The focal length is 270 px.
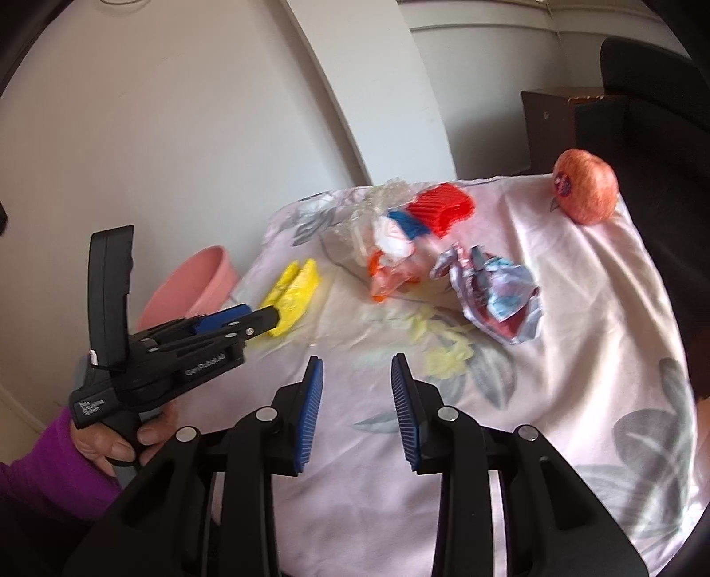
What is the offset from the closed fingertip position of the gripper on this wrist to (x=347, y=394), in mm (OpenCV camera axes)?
(-8, 40, 68)

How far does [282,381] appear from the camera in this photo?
226mm

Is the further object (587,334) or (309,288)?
(309,288)

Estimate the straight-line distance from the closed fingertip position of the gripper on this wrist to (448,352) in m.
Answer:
0.09

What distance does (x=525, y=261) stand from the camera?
0.708 feet

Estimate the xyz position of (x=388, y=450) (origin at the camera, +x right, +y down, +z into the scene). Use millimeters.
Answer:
(20, 101, 155)

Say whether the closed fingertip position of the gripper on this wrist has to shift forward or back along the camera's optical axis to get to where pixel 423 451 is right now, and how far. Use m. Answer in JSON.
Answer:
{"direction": "back", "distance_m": 0.063}

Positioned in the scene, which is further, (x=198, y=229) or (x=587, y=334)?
(x=198, y=229)

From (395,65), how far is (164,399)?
81.2 centimetres

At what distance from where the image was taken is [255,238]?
869mm

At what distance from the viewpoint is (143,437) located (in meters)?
0.12

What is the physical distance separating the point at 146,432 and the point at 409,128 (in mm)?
822

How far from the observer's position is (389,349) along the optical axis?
0.21 metres

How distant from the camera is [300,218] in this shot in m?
0.43

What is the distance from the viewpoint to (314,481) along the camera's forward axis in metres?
0.15

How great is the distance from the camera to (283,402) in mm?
87

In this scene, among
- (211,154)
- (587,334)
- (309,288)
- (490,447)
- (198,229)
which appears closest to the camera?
(490,447)

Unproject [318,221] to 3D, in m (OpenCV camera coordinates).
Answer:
(-0.059, -0.110, 0.412)

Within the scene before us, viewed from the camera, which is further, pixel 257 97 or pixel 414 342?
pixel 257 97

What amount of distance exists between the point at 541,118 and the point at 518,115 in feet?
1.78

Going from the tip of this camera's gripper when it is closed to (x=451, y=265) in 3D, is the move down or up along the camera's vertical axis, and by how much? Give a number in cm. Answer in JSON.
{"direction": "up", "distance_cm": 5.8}

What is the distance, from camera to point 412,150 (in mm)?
705

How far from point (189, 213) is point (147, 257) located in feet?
0.82

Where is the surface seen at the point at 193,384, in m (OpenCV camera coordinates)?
(-0.093, 0.052, 0.129)

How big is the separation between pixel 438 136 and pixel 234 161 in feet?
2.01

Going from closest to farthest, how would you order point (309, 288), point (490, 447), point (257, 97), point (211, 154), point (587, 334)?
point (490, 447) → point (587, 334) → point (309, 288) → point (257, 97) → point (211, 154)

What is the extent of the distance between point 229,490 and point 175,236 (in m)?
0.96
